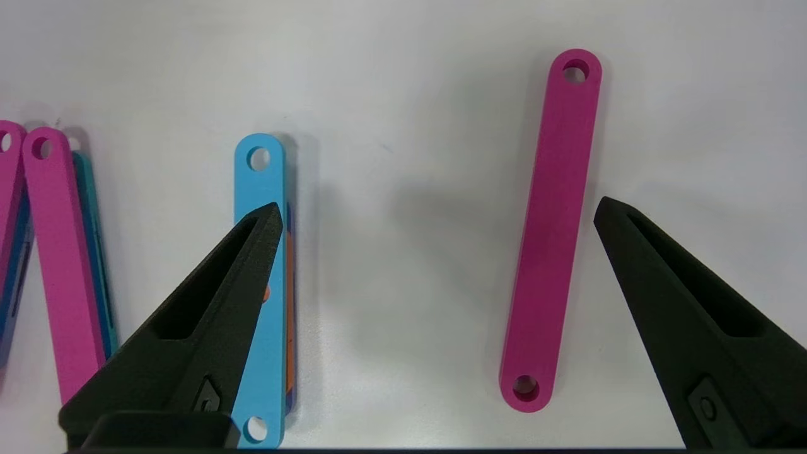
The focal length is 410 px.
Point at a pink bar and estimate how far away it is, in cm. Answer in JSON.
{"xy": [570, 99], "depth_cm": 13.8}
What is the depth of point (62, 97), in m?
0.185
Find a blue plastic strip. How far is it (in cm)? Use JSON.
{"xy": [259, 183], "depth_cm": 15.4}
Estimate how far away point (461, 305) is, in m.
0.152
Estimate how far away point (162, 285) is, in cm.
17.2
